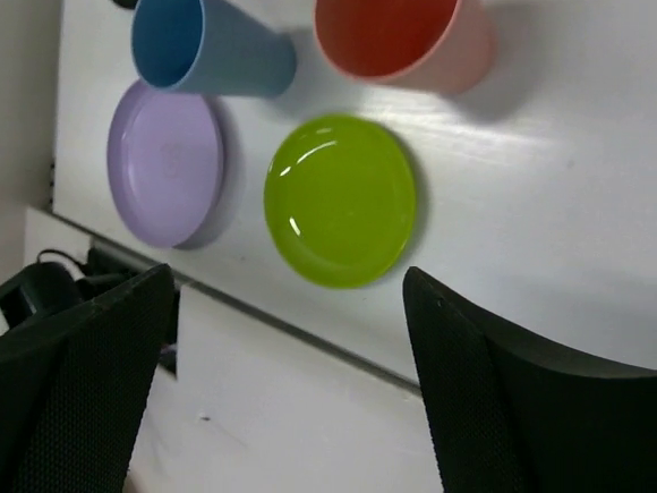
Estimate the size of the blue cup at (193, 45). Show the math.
Real span ≈ 13.5 cm
Edges: (136, 10), (275, 96)
Span in pixels = √((275 - 136)² + (96 - 10)²) = 163 px
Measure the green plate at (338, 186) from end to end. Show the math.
Real span ≈ 15.0 cm
Edges: (339, 115), (339, 287)
Span in pixels = 287 - 115 = 172 px
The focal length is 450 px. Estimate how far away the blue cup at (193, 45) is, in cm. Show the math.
Depth = focal length · real span / span in pixels = 450 · 13.5 / 163 = 37.3 cm
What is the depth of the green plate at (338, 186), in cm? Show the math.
Depth = focal length · real span / span in pixels = 450 · 15.0 / 172 = 39.2 cm
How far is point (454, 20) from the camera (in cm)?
21.2
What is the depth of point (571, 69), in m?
0.292
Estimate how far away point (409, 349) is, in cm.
37.3
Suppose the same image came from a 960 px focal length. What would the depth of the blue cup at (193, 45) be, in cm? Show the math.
Depth = focal length · real span / span in pixels = 960 · 13.5 / 163 = 79.5 cm
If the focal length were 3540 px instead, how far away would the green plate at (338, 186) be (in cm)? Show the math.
Depth = focal length · real span / span in pixels = 3540 · 15.0 / 172 = 308.7 cm
